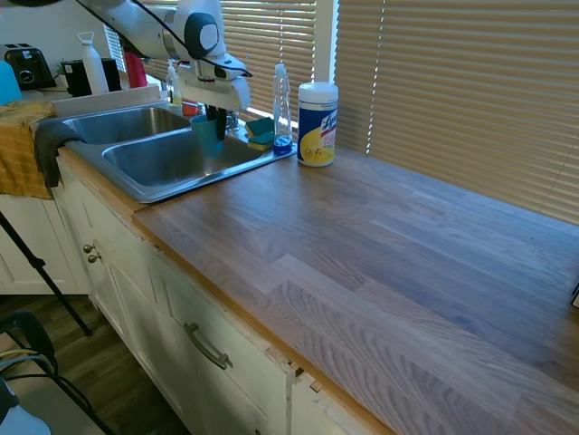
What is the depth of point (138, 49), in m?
0.714
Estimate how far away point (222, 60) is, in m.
0.793
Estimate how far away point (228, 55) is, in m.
0.815
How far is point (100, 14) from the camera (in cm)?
59.5
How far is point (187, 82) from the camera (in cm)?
88.0
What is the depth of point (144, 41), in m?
0.695
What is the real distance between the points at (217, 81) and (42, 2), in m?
0.484
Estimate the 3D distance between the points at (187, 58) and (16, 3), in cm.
39.0
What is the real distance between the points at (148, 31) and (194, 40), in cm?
9.1
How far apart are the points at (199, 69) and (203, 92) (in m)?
0.076
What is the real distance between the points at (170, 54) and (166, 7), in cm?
8.3
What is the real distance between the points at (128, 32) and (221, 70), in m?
0.190
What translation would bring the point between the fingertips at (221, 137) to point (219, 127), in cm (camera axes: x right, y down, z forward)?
0.2, -1.8, -3.4
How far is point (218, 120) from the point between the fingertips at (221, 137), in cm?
5.5
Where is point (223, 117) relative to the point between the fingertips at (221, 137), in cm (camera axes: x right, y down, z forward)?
1.4, -3.9, -4.9
